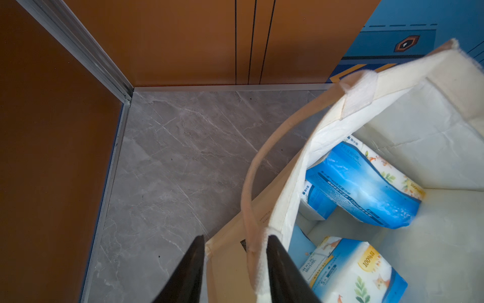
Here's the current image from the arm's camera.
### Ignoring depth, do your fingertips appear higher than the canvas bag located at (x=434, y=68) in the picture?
No.

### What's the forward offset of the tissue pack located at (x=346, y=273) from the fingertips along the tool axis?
Approximately 5.9 centimetres.

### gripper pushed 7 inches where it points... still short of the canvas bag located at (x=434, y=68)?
no

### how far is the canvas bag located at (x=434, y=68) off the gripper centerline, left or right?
19.7 centimetres to the right to line up with the canvas bag located at (x=434, y=68).

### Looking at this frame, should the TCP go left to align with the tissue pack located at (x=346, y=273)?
no

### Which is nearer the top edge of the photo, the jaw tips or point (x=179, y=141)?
Point (x=179, y=141) is nearer the top of the photo than the jaw tips.

